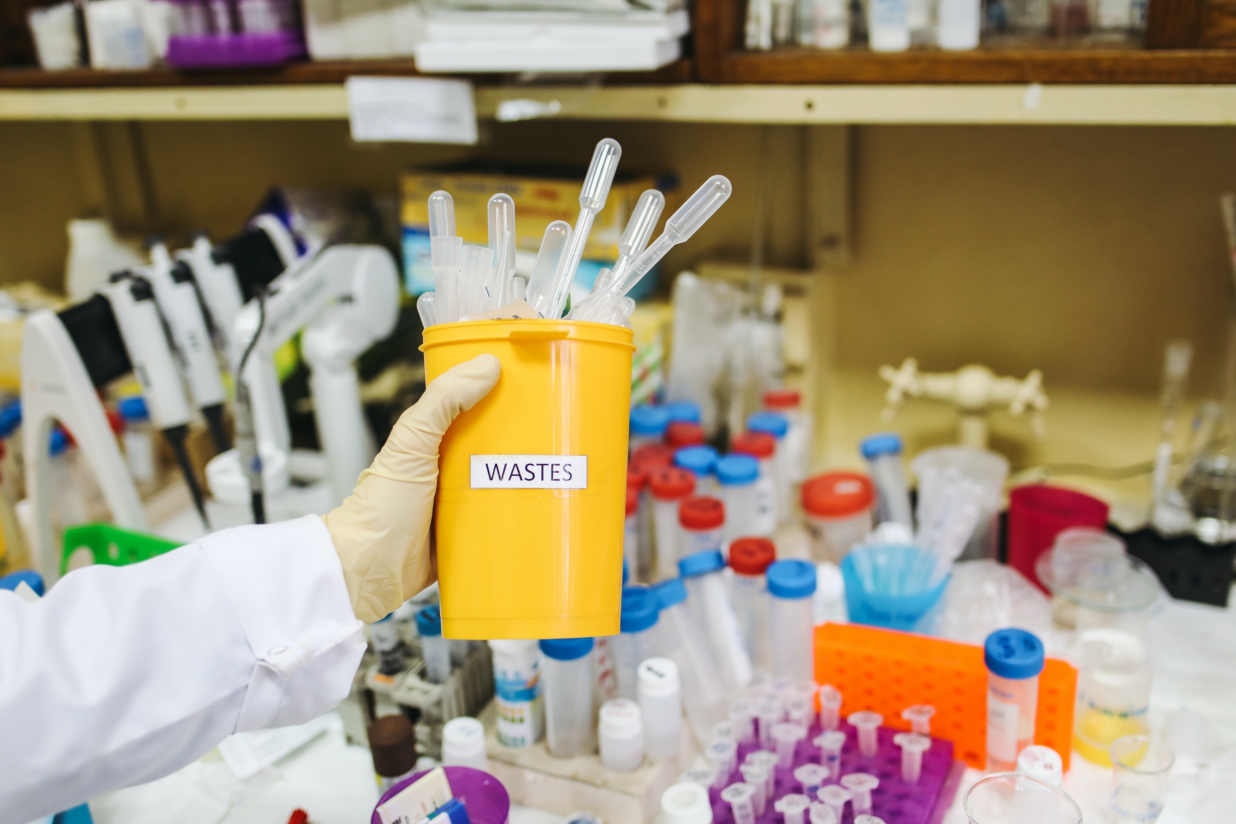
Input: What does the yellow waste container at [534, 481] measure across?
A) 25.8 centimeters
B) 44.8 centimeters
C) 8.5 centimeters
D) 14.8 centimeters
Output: C)
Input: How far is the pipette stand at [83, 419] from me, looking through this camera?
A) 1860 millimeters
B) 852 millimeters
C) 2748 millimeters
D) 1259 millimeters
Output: B)
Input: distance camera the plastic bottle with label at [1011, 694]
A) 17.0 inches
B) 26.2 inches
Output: B)
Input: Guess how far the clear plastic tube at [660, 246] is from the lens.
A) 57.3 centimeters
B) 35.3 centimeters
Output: A)
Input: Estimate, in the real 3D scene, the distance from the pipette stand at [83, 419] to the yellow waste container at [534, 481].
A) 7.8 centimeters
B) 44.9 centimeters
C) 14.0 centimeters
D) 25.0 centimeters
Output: B)
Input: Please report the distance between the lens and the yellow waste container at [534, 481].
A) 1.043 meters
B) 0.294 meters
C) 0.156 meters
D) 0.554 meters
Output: D)
